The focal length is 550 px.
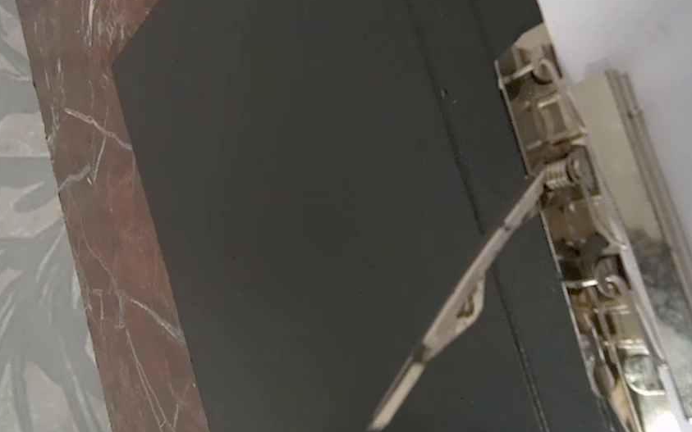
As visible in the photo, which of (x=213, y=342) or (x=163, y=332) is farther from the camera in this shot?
(x=163, y=332)

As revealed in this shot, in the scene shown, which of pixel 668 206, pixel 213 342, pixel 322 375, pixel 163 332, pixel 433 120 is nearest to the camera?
pixel 668 206

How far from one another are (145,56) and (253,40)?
112mm

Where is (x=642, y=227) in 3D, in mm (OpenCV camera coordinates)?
(65, 2, 117)

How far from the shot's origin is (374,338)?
0.20m

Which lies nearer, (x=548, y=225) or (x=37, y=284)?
(x=548, y=225)

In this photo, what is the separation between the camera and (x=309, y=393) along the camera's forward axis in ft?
0.80

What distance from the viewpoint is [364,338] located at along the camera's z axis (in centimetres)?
20.6

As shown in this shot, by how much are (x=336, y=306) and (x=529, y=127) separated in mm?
108

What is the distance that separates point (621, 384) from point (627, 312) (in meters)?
0.02

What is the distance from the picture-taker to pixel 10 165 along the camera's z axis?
57.3 centimetres

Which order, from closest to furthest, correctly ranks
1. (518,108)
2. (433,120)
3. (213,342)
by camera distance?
(518,108), (433,120), (213,342)

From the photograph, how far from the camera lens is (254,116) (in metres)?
0.23

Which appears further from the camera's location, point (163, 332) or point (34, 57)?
point (34, 57)

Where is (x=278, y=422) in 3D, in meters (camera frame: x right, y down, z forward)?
(-0.029, 0.087, 0.270)

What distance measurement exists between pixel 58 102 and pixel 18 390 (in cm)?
26.7

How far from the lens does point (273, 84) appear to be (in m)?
0.22

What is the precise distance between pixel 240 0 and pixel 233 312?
14.0 centimetres

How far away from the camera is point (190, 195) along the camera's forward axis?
29.9 centimetres

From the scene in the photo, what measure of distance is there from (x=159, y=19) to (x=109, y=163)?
0.14 m

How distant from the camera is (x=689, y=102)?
0.339 feet

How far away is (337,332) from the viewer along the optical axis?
218 millimetres

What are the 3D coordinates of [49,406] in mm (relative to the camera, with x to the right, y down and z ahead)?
(-279, 166, 576)
